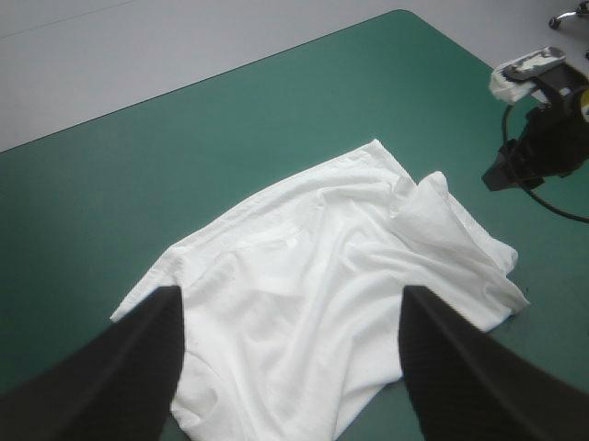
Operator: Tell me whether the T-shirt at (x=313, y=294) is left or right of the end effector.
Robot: Right.
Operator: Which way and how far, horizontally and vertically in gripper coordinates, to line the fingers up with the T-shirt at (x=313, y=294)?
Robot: 1.1 in right / 9.1 in down.
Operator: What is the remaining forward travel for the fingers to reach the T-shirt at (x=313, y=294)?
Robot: 14.5 in.
